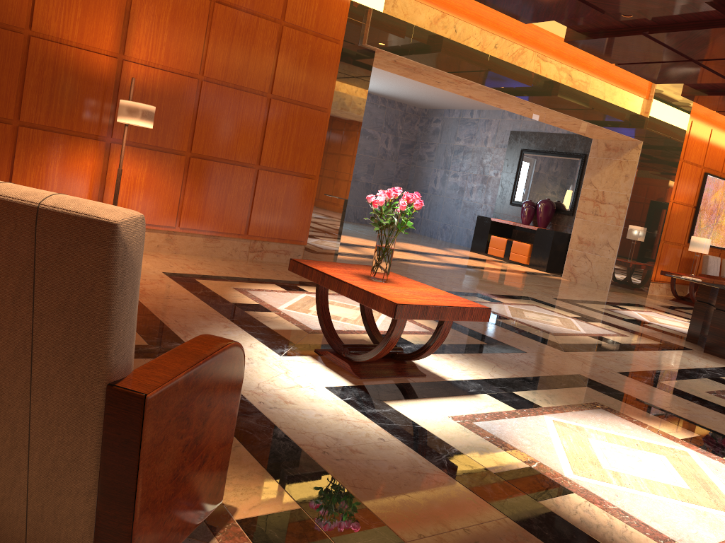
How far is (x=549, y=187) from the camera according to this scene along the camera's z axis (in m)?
13.9

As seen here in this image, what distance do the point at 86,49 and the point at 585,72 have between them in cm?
746

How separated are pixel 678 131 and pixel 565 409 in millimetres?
9706

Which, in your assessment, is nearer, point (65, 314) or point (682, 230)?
point (65, 314)

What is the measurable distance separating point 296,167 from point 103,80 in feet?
7.43

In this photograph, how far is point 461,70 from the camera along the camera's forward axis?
8401mm

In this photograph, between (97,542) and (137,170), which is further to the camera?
(137,170)

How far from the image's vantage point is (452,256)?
12564 mm

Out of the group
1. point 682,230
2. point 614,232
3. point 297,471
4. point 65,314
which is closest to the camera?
point 65,314

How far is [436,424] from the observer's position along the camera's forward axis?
3.14 metres

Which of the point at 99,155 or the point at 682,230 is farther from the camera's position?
the point at 682,230

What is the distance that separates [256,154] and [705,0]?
15.2 feet

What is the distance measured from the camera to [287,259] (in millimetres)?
7530

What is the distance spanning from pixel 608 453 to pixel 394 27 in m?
5.89

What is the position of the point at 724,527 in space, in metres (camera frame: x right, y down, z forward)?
(1.49, 1.16, 2.59)

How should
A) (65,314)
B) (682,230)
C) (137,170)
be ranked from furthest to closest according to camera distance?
(682,230), (137,170), (65,314)

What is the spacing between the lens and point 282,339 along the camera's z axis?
4.15 metres

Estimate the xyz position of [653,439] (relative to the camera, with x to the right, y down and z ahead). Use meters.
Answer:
(1.64, 1.09, 3.54)

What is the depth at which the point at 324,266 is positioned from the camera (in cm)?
411

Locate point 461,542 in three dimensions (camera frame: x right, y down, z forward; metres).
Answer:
(0.33, 0.99, 2.10)

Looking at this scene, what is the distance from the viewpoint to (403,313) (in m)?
3.29

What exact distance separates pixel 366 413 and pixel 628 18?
223 inches

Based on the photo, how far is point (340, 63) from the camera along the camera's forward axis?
7433 millimetres
